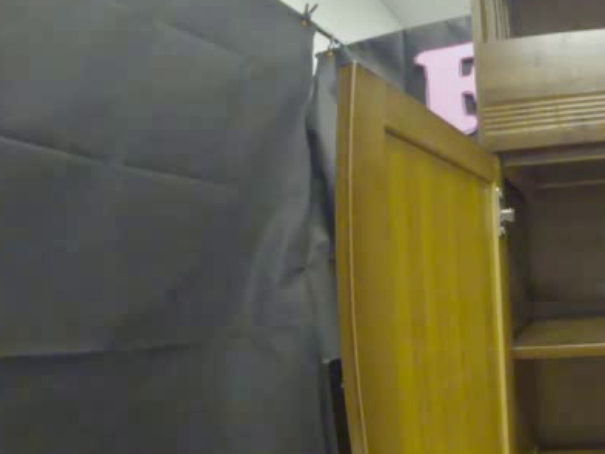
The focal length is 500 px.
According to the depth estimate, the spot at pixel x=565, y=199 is 0.725 m from the camera.
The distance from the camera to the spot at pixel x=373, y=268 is 0.333 m.
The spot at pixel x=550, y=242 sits 0.735 m from the camera.
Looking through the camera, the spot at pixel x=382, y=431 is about 0.311 m away.
